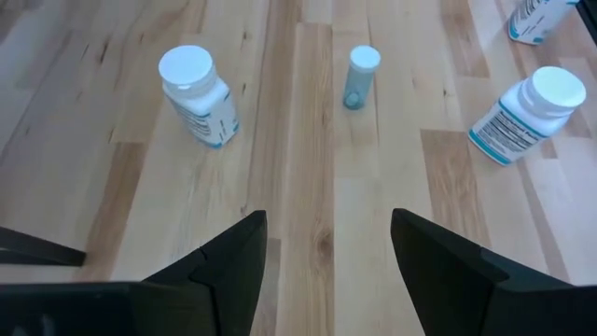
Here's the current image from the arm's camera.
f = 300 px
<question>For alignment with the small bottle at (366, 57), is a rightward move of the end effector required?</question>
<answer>yes</answer>
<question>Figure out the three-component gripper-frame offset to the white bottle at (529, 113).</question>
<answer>right by 16.8 cm; up by 1.8 cm; forward by 14.0 cm</answer>
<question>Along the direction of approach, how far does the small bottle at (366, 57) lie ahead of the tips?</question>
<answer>about 17.9 cm</answer>
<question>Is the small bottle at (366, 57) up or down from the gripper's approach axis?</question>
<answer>up</answer>
